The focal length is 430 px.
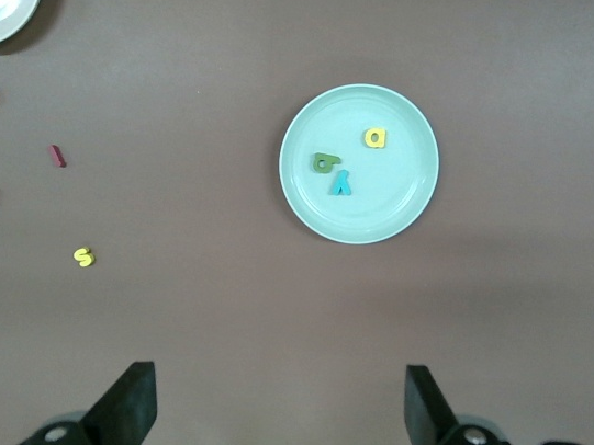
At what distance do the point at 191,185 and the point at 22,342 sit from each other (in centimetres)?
34.3

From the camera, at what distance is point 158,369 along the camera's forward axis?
624 millimetres

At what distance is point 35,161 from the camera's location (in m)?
0.56

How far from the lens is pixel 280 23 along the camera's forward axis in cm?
51.6

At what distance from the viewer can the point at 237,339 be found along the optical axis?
0.61 meters

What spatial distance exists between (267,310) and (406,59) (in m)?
0.38

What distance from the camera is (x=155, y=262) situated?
1.927 ft

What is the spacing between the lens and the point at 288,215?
1.862 ft

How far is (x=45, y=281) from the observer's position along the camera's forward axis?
1.961 ft

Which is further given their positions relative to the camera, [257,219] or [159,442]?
[159,442]

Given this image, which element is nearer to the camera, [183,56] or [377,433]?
[183,56]

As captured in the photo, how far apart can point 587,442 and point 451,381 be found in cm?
24.0

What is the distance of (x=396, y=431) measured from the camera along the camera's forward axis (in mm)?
636

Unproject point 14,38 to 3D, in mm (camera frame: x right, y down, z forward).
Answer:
(-347, -226, 530)

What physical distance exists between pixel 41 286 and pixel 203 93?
0.35 m

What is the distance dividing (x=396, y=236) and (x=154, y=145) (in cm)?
34.0

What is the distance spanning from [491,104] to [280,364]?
0.46 m

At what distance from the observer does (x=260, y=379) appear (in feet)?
2.04

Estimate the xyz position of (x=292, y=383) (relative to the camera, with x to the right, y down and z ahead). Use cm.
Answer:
(-0.6, 23.5, 62.2)

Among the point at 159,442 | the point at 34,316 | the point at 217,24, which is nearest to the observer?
the point at 217,24

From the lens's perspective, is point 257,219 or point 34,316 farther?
point 34,316

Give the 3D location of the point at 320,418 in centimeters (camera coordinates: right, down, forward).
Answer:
(3.5, 29.3, 63.4)

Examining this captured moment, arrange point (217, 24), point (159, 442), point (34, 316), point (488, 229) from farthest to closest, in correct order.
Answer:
1. point (159, 442)
2. point (34, 316)
3. point (488, 229)
4. point (217, 24)
